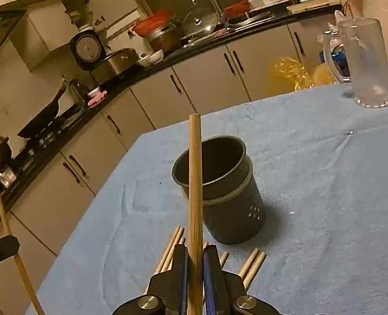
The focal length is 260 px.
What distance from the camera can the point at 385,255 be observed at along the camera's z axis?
0.578 ft

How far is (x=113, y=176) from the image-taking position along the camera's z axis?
0.579 metres

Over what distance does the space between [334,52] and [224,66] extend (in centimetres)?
73.4

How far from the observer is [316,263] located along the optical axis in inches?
8.28

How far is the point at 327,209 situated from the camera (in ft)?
0.839

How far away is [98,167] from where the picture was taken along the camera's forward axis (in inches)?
50.56

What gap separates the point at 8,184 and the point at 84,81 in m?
1.170

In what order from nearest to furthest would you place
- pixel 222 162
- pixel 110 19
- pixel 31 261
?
pixel 222 162
pixel 31 261
pixel 110 19

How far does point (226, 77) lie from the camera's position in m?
1.447

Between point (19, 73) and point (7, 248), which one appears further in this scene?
point (19, 73)

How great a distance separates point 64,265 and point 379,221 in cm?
47.3

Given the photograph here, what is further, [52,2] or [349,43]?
[52,2]

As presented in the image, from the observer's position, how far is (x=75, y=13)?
1698 mm

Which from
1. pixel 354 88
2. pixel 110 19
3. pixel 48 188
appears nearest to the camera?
pixel 354 88

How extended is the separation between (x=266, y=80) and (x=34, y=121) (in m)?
1.327

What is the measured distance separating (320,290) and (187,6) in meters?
2.078

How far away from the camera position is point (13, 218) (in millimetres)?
807

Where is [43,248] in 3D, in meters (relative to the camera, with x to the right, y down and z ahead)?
(-0.641, 0.367, 0.891)

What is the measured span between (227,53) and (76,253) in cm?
128.7

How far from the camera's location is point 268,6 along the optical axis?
155.2 centimetres

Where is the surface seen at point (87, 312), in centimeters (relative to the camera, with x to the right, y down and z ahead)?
(-14.3, 20.3, 27.2)

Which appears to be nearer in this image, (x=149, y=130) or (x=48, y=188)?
(x=48, y=188)

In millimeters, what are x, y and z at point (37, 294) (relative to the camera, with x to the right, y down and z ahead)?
(-280, 235, 341)
